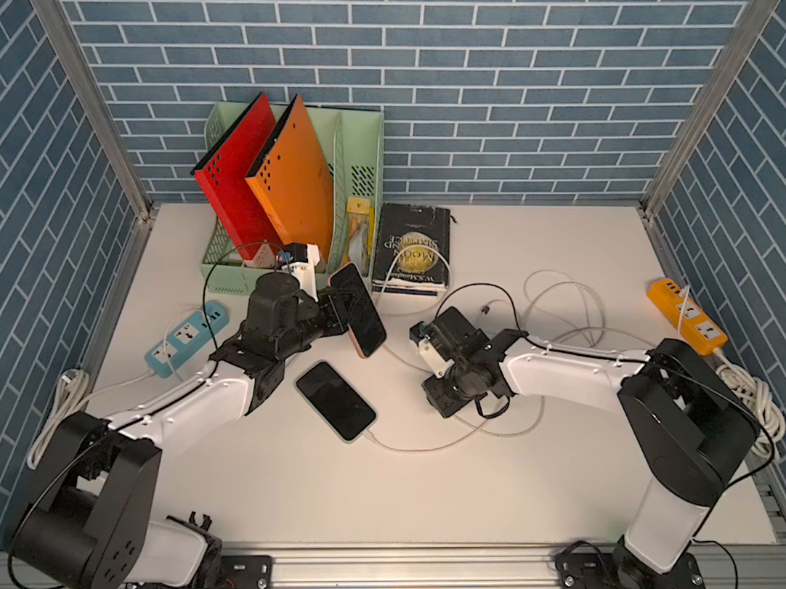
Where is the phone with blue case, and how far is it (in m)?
(346, 413), 0.913 m
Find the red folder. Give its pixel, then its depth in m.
(223, 172), 0.887 m
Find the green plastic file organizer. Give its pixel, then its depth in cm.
(350, 143), 106.9 cm
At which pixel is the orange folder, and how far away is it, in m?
(285, 174), 0.886 m
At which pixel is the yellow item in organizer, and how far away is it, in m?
(360, 248), 1.096 m
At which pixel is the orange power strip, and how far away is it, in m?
(669, 297), 1.044 m
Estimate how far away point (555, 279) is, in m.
1.102
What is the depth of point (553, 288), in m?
1.094
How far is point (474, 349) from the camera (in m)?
0.745
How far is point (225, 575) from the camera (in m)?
0.749
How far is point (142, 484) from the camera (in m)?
0.440
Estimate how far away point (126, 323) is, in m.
1.036
